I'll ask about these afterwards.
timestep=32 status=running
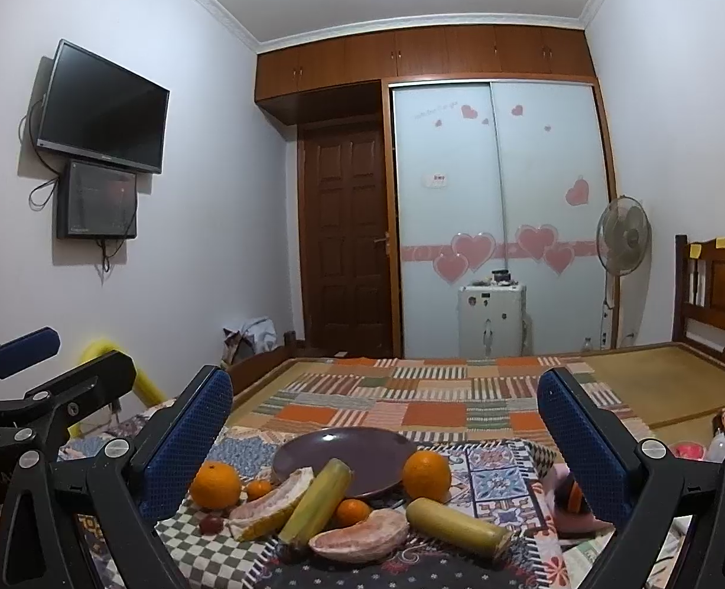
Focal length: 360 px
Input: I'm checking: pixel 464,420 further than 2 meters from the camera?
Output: No.
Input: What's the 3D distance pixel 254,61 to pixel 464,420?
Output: Around 2.82 meters.
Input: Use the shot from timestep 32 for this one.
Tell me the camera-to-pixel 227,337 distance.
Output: Around 2.16 meters.
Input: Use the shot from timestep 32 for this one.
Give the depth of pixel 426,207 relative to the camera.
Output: Around 2.28 meters.
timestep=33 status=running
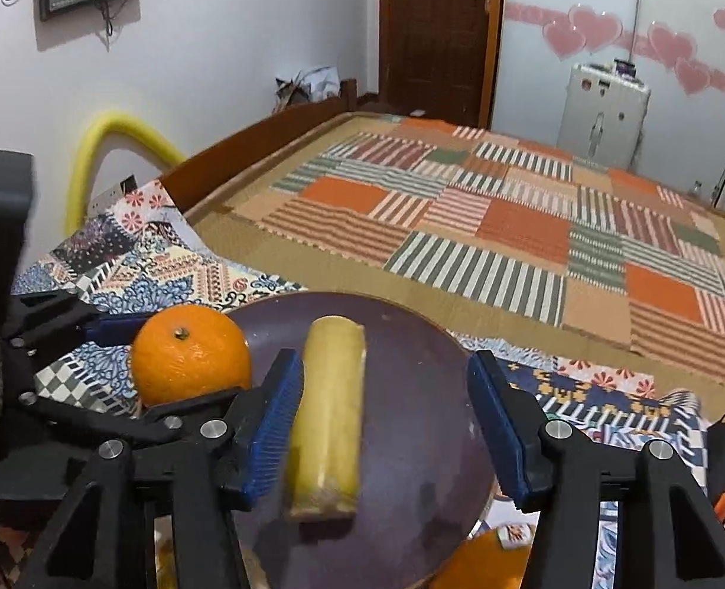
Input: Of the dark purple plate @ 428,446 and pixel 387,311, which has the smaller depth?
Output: The dark purple plate @ 428,446.
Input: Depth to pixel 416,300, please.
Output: Around 0.52 meters.
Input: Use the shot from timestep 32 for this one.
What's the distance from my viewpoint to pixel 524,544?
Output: Around 0.27 meters.
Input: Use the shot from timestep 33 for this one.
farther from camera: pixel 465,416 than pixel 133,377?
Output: Yes.
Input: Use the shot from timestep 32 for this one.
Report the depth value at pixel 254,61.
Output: Around 2.36 meters.
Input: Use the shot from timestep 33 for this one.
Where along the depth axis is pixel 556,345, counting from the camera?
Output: Around 0.45 meters.
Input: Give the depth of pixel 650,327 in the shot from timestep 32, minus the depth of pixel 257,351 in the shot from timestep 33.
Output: 1.36 meters.
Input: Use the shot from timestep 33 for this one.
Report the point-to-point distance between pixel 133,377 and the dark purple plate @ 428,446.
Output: Around 0.15 meters.
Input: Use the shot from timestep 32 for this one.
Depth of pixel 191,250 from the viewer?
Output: Around 1.85 meters.
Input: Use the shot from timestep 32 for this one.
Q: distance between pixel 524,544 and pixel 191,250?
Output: Around 1.99 meters.
